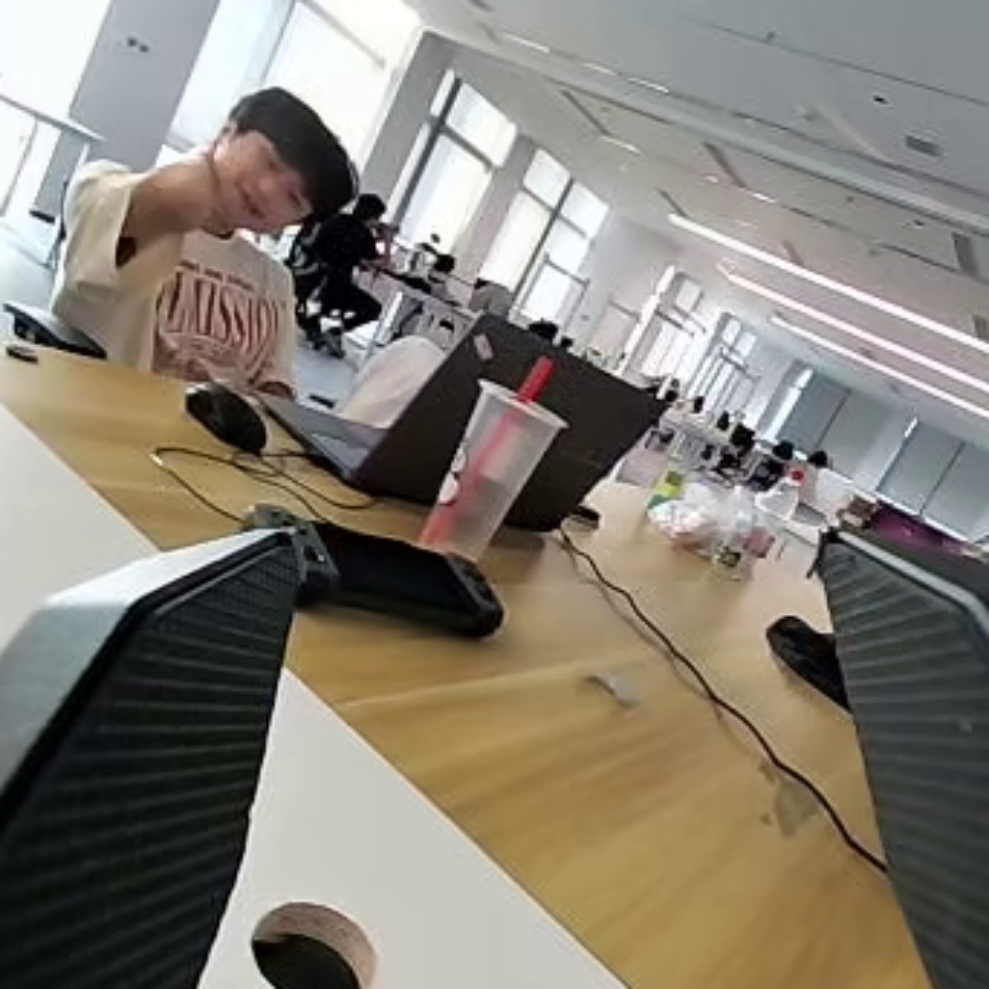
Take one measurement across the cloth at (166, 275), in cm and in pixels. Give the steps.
Real size ≈ 36.2 cm
Opposite edges: (65, 251), (293, 307)
Size in the image = √((293 − 65)² + (307 − 251)²) = 235 px
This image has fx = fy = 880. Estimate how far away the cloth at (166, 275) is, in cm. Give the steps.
Distance = focal length × real size / size in the image = 880 × 36.2 / 235 = 135.6 cm
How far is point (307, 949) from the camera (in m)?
0.328
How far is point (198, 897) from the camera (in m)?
0.078
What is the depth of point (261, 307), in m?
1.486
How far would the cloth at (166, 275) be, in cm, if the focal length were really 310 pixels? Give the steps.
Distance = focal length × real size / size in the image = 310 × 36.2 / 235 = 47.8 cm
